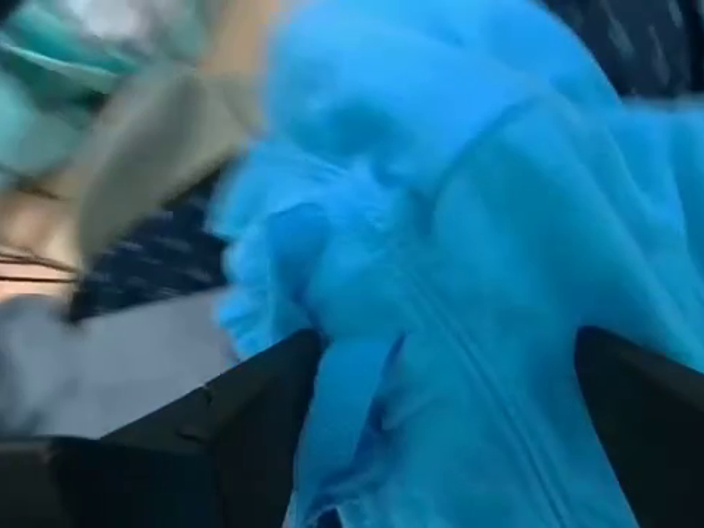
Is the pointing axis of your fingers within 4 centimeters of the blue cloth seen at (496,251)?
yes
